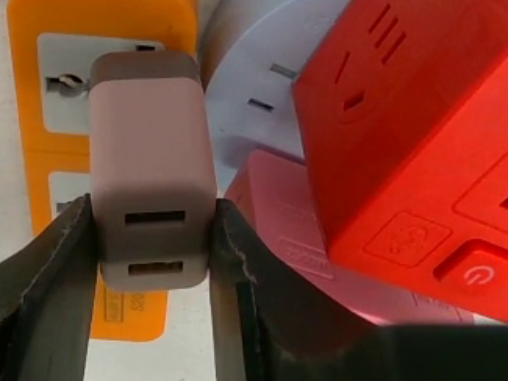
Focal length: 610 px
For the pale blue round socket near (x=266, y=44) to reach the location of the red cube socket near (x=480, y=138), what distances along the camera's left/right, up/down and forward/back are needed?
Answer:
right: 1 inch, down: 1 inch and back: 2 inches
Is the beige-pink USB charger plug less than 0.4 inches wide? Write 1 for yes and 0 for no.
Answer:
0
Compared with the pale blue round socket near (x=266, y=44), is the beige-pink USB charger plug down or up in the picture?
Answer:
down
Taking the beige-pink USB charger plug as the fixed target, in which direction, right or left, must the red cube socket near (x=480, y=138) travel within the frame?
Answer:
left
